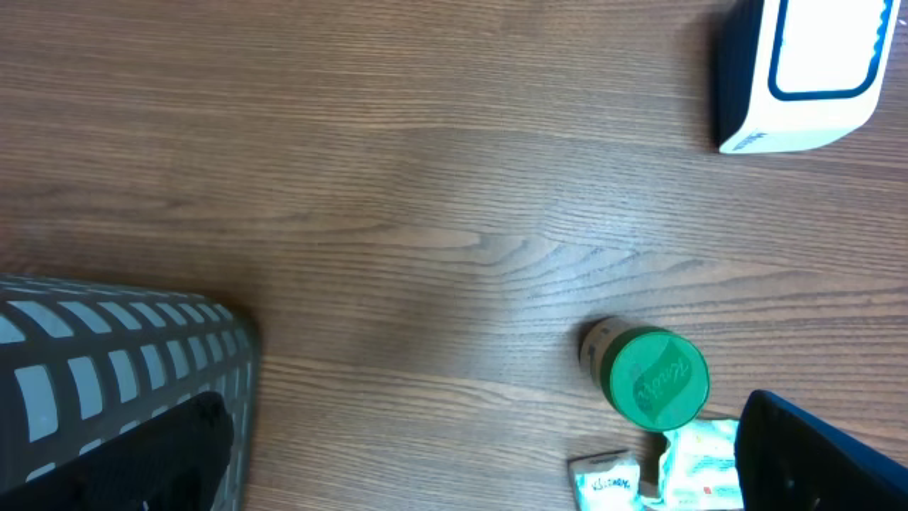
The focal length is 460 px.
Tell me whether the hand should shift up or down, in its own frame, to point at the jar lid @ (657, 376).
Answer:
down
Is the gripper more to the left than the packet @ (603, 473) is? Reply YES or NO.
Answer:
YES
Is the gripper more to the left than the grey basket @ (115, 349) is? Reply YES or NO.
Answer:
NO
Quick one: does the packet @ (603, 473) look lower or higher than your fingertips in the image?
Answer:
lower
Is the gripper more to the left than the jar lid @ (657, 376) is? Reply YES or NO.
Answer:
YES
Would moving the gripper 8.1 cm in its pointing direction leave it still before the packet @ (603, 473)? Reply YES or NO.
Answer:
YES
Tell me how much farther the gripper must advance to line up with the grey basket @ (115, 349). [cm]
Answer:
around 9.1 cm
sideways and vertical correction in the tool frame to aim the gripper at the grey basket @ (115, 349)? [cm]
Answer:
14.9 cm to the left and 5.3 cm down
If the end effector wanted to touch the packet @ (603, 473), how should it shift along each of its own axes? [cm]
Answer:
11.4 cm to the right, 23.2 cm down and 17.3 cm forward
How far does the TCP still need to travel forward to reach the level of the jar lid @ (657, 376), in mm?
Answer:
around 162 mm
